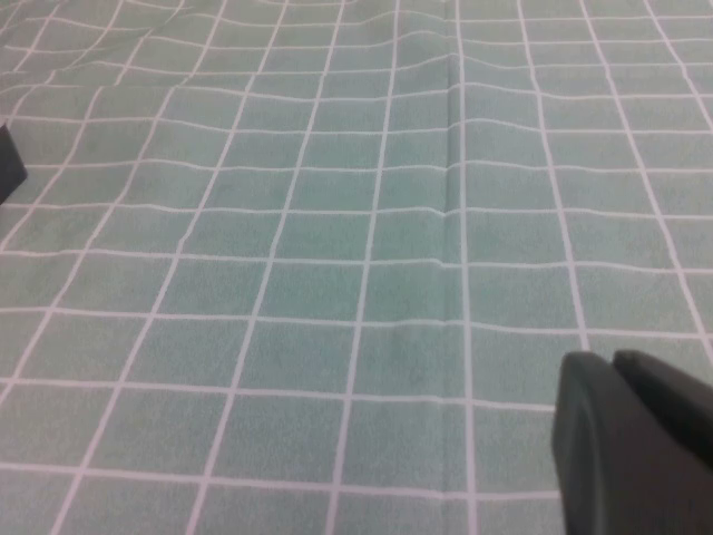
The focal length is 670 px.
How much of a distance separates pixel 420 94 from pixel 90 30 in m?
0.290

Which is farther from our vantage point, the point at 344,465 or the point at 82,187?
the point at 82,187

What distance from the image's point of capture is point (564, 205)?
34.9 cm

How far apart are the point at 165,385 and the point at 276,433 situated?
55 mm

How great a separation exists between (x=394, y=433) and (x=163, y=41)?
0.390 m

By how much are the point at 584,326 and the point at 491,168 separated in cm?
12.2

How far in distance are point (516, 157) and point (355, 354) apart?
0.167 meters

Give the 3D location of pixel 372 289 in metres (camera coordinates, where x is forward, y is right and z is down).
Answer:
(0.314, 0.012, 0.007)

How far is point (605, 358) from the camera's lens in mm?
272

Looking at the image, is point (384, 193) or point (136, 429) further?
point (384, 193)

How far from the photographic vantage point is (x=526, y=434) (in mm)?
253

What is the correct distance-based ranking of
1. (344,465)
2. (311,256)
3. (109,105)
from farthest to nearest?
(109,105)
(311,256)
(344,465)

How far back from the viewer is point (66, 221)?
368 mm

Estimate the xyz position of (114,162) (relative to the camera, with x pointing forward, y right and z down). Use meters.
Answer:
(0.406, -0.140, -0.068)

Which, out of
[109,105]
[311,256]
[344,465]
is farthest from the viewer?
[109,105]

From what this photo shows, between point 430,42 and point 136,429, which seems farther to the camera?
point 430,42

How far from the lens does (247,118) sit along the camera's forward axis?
436 millimetres

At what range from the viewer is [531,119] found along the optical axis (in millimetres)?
410

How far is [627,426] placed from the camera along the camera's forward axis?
2.77 inches

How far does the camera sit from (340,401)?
269 millimetres

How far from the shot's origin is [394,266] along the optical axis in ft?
1.065

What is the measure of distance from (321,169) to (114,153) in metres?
0.130

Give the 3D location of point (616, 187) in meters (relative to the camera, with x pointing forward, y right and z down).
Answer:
(0.357, 0.142, -0.046)
